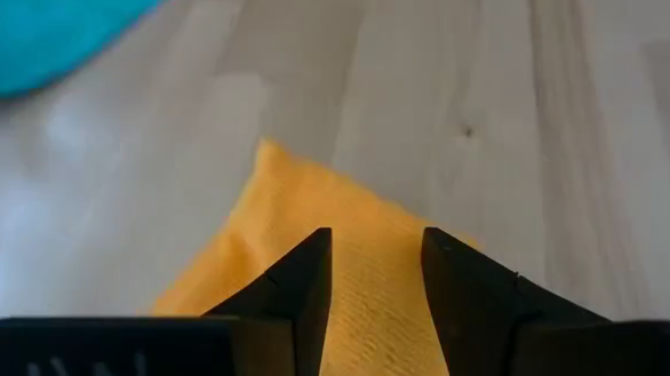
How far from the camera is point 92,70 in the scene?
285 mm

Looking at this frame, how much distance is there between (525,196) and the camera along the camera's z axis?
0.15 m

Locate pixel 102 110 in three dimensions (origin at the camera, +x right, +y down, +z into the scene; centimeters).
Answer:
(-16.0, -5.4, 25.6)

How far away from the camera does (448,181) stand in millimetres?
165

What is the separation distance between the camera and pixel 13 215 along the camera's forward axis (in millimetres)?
228

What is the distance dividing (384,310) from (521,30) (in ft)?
0.55

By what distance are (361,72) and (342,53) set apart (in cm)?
2.2

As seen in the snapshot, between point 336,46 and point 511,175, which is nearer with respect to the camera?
point 511,175

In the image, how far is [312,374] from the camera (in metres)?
0.08

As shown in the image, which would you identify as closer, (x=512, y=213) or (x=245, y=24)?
(x=512, y=213)

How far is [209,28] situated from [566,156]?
0.25 metres

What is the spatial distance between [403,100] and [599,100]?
0.296 ft

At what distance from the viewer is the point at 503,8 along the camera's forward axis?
0.21m

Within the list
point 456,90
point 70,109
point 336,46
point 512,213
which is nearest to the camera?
point 512,213

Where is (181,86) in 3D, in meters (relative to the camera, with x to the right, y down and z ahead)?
(-0.102, -0.068, 0.247)

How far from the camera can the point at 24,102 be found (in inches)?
11.29

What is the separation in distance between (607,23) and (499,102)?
0.07 meters

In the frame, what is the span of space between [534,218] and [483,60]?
9.3 centimetres

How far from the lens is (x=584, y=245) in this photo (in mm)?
137

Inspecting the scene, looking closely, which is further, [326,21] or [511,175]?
[326,21]

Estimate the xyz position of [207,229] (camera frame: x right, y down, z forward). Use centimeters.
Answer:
(-6.3, 2.0, 18.5)

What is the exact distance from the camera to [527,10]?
0.666ft

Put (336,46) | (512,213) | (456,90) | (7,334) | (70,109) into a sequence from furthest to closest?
(70,109)
(336,46)
(456,90)
(512,213)
(7,334)
